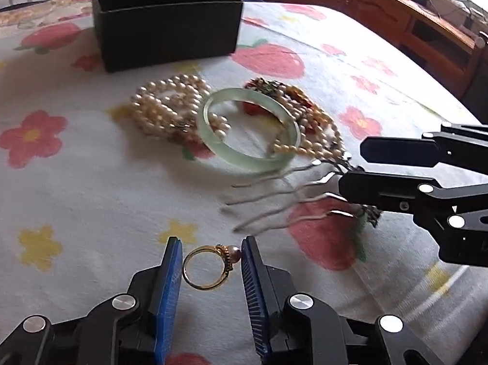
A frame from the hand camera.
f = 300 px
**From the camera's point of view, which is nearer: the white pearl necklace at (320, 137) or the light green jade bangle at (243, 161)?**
The light green jade bangle

